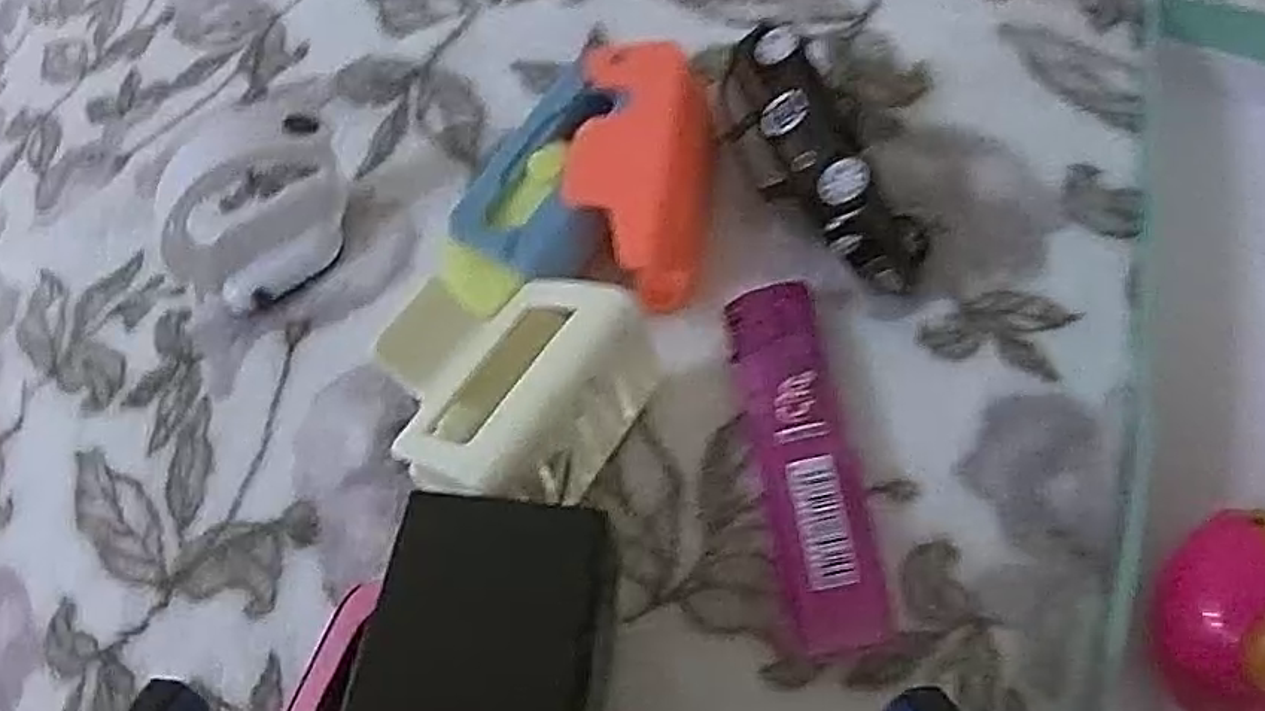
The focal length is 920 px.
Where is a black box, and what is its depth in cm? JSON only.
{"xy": [474, 684], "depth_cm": 14.7}
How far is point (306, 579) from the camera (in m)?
0.213
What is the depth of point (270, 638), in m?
0.210
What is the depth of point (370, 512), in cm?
21.5
